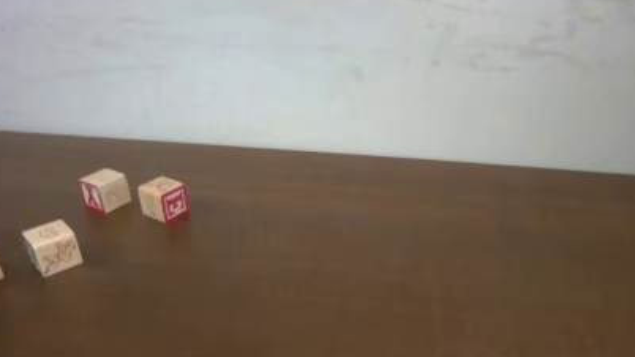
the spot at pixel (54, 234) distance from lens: 42.0 cm
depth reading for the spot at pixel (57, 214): 51.3 cm
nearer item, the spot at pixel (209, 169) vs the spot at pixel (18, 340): The spot at pixel (18, 340)
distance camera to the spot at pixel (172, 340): 35.0 cm
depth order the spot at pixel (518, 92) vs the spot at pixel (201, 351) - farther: The spot at pixel (518, 92)
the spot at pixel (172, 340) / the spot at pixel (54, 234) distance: 14.5 cm
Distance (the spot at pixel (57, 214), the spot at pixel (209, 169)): 16.1 cm
